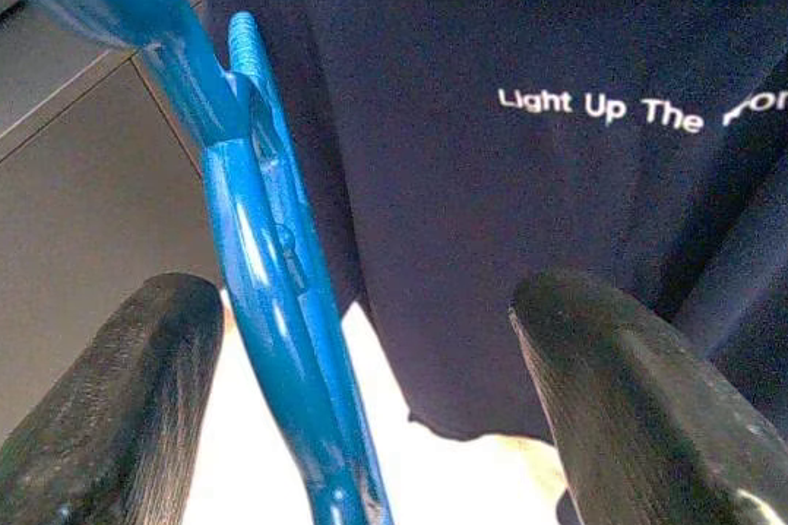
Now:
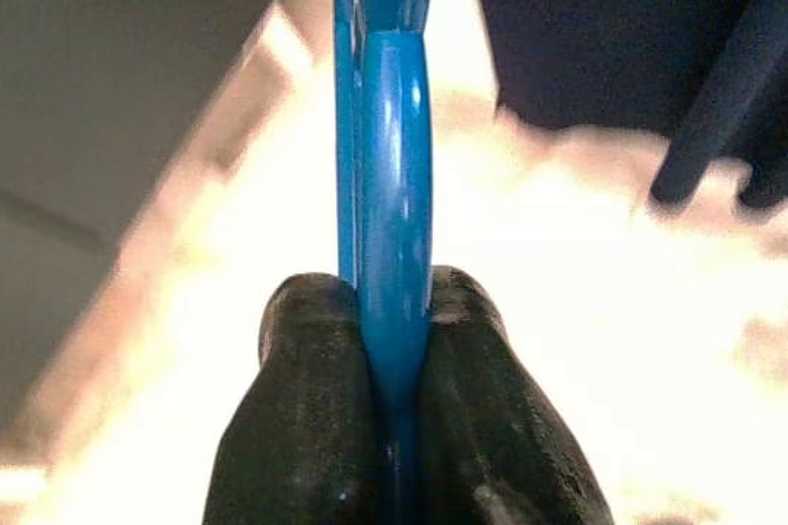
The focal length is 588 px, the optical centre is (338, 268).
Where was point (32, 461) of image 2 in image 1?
out of view
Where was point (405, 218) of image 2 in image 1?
moved
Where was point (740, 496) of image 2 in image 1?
out of view
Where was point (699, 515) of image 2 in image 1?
out of view
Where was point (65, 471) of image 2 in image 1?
out of view
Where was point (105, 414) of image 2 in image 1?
out of view
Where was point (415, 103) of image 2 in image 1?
moved
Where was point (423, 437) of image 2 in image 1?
on the gripper
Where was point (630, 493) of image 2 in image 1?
out of view
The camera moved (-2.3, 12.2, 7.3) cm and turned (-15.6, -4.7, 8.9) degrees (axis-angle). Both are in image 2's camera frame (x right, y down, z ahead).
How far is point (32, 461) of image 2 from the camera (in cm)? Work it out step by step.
In image 1: out of view, so can't triangulate
Depth ≈ 85.4 cm
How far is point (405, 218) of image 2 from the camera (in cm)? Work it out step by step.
In image 1: it moved, so can't triangulate
Depth ≈ 7.0 cm
